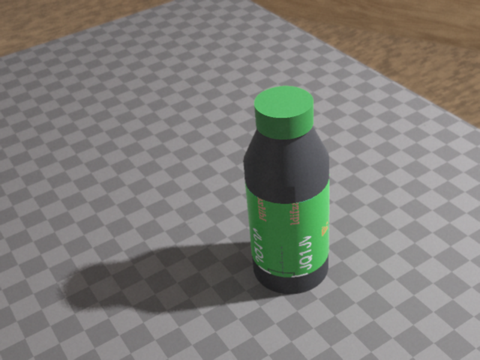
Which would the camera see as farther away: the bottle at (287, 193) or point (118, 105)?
point (118, 105)
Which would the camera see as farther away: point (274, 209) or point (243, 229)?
point (243, 229)
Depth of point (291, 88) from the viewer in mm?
339 mm
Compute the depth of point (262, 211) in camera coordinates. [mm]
353 mm
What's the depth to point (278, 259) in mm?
371 mm
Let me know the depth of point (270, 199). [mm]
344 mm
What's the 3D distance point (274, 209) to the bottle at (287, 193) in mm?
14 mm
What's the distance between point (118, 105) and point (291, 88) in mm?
267 mm
